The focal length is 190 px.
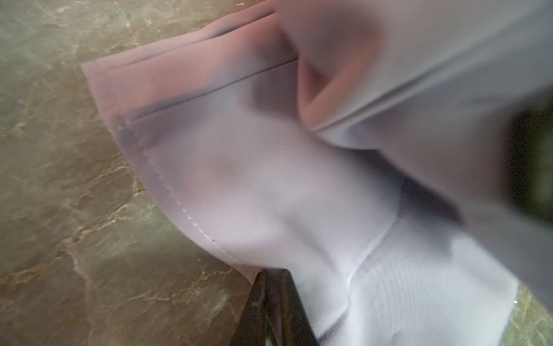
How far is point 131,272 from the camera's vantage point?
0.089 metres

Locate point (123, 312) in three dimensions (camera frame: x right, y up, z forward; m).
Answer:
(-0.066, -0.058, 0.085)

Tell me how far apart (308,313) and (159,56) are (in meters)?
0.158

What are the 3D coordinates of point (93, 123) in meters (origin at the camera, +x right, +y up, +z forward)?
(-0.096, 0.024, 0.103)

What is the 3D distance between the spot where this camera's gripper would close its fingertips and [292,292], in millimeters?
18

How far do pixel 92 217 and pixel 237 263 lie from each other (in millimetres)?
72

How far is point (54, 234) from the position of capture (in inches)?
3.42

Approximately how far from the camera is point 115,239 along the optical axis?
0.091 meters

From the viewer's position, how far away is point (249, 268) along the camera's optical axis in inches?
3.93

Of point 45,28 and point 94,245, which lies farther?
point 45,28

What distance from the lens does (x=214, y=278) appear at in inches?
3.80

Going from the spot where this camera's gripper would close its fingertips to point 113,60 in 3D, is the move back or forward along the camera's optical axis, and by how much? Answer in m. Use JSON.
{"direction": "forward", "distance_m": 0.019}

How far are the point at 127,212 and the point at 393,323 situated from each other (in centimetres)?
13.9

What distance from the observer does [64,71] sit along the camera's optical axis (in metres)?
0.107

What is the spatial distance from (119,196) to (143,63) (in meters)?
0.074

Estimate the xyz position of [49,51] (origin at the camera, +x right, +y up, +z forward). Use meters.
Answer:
(-0.126, 0.063, 0.108)

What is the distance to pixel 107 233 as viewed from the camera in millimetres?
92

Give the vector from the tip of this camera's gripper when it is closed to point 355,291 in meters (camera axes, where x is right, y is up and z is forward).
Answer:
(0.041, -0.007, 0.004)

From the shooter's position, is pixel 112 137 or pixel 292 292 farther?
pixel 112 137

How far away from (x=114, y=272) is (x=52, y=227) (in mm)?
34

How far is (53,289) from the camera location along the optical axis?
0.082 meters

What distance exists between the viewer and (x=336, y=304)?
9.9 centimetres

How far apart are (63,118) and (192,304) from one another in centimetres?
11.1

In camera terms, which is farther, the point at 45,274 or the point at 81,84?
the point at 81,84

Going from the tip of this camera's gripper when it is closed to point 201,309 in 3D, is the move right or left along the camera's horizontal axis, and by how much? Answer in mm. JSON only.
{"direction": "left", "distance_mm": 34}
